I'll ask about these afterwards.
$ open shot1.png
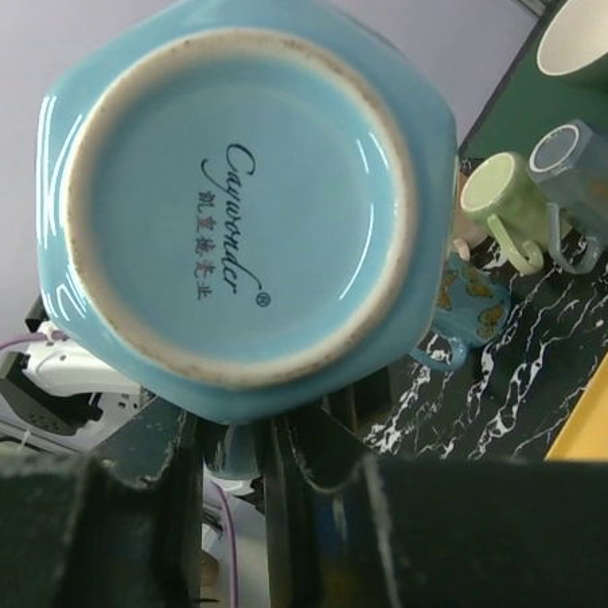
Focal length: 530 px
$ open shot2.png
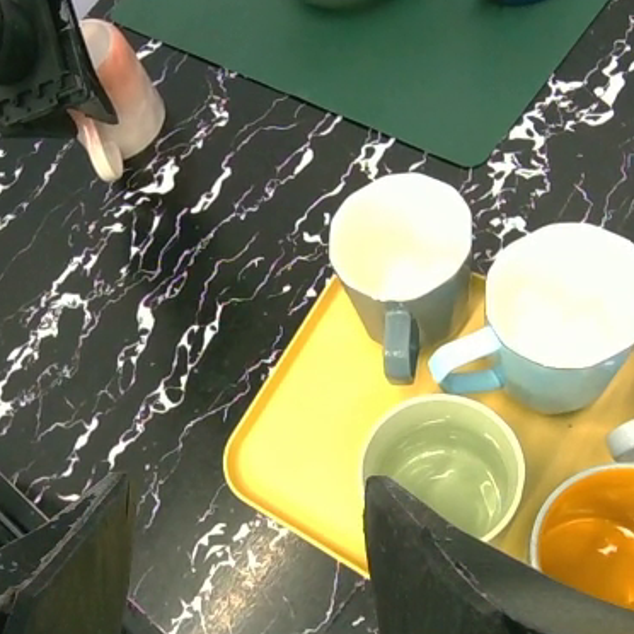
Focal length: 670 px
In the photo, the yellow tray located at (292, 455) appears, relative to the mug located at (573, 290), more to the left.
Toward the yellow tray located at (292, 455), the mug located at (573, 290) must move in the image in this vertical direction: down.
